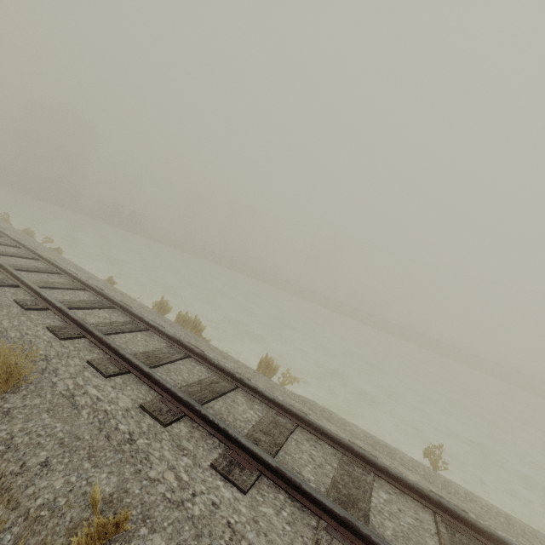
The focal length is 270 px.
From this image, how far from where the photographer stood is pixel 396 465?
501cm

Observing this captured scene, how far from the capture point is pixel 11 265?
7719 mm

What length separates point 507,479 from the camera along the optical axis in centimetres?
863

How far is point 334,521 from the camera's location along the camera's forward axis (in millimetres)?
3234

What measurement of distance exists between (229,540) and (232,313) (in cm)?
1421

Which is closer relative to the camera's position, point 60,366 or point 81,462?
point 81,462

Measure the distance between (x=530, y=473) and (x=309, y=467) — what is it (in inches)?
431

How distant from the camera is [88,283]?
7973 millimetres

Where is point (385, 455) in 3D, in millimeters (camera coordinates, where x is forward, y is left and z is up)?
(5441, -2253, -3647)

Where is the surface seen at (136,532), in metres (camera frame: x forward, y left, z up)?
(2.62, 1.31, -2.50)

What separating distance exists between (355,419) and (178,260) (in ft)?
86.5

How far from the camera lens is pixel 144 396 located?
4.35m

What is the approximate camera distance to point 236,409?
4.89 metres

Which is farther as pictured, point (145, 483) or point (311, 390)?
point (311, 390)

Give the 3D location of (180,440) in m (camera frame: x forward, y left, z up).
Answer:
(3.73, 1.25, -2.30)

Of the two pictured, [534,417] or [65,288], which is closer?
[65,288]

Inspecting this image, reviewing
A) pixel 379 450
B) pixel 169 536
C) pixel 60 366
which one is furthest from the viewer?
pixel 379 450

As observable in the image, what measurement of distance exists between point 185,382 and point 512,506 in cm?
940

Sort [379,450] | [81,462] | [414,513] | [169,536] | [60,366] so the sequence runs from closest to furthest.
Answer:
[169,536] < [81,462] < [414,513] < [60,366] < [379,450]

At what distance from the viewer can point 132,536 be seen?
2584 millimetres
